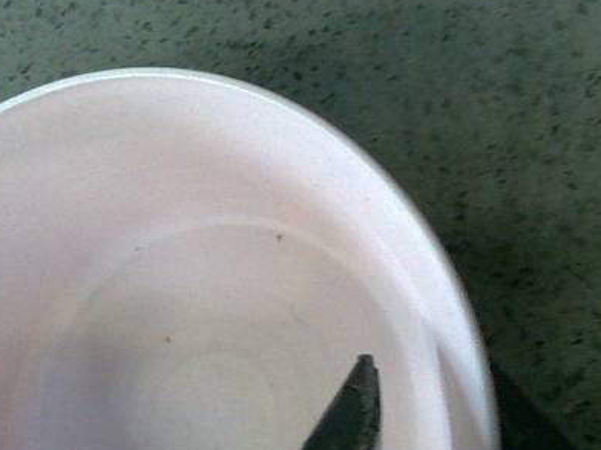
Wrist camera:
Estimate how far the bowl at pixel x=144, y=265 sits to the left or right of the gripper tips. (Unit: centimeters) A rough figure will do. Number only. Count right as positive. -6
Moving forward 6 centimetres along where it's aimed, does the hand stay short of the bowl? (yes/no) no
